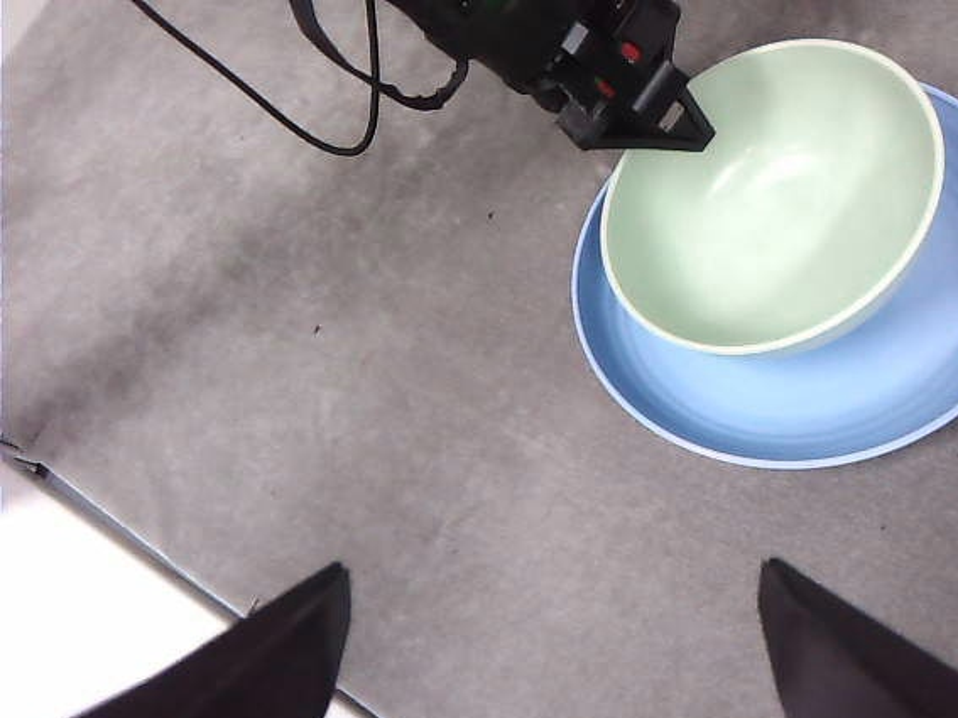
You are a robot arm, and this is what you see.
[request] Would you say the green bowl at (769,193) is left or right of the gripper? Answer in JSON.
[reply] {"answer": "right"}
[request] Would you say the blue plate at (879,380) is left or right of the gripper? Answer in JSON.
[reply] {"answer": "right"}
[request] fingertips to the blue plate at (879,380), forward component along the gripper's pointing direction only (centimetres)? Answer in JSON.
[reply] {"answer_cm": 20.5}
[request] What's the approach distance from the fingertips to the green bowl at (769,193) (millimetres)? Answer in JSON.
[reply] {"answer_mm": 271}
